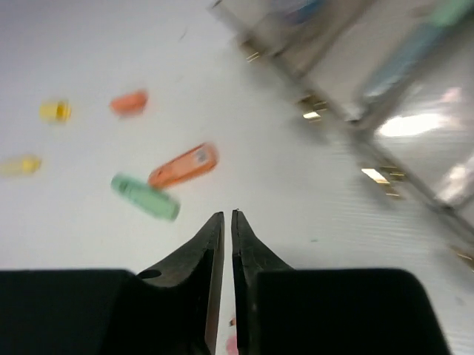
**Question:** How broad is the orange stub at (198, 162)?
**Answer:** ~2.5 centimetres

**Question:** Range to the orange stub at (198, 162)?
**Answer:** ~30.2 centimetres

